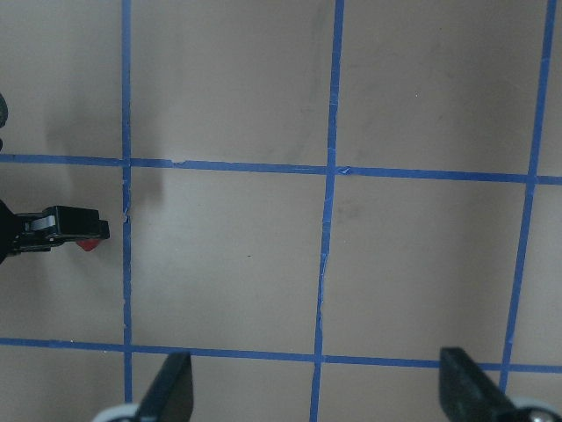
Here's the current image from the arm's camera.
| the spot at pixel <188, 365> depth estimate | 141 mm. |
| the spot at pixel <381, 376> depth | 520 mm. |
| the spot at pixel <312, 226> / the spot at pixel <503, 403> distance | 385 mm. |
